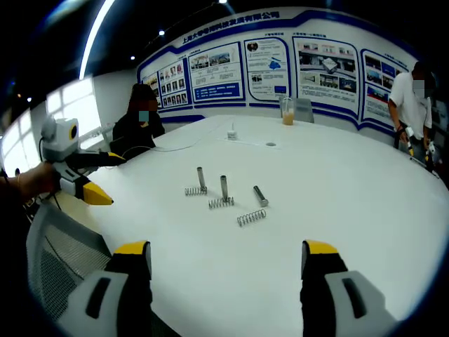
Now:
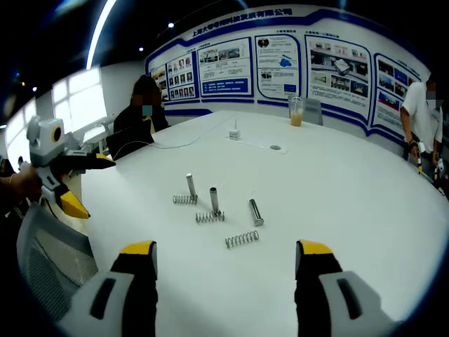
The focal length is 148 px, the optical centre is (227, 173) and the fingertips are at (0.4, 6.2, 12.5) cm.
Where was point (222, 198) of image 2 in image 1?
[230, 187]
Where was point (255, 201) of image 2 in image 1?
[258, 187]
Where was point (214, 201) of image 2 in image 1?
[224, 188]
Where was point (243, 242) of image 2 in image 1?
[252, 220]
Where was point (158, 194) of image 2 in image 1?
[168, 190]
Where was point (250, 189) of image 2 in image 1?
[252, 179]
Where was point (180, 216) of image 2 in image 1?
[192, 206]
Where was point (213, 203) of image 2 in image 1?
[223, 190]
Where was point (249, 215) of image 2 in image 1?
[255, 199]
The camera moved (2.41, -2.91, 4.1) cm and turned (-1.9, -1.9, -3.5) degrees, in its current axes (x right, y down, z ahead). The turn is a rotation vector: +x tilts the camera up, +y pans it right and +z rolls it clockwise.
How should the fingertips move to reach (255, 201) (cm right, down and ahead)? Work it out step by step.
Same point in image 1: (258, 187)
Lens distortion: small
With the camera's turn undone = (258, 187) rotated by (1.9, 1.9, 3.5) degrees = (262, 184)
Shift in y = 184 − 201 = -17 px
Pixels from centre = 184 − 173 = 11 px
Depth = (focal length × move down − pixels from centre × move ahead) ÷ shift = (148 × (-2.91) − 11 × 4.1) ÷ (-17) = (-430.68 − 45.1) ÷ (-17) = -475.78 ÷ (-17) = 28.0 cm
Right of the camera ≈ 5.4 cm
Down from the camera ≈ 5.5 cm
Offset = (right, down, depth) − fingertips = (5.4, 5.5, 28.0) − (0.4, 6.2, 12.5) = (5.0, -0.7, 15.5) cm
Between the fingers? no
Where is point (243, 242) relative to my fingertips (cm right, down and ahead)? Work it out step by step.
Same point in image 1: (252, 220)
Lens distortion: too large to triangulate
Depth ≈ 21.3 cm
Right of the camera ≈ 2.5 cm
Down from the camera ≈ 10.8 cm
Offset = (right, down, depth) − fingertips = (2.5, 10.8, 21.3) − (0.4, 6.2, 12.5) = (2.1, 4.6, 8.8) cm
Between the fingers? no
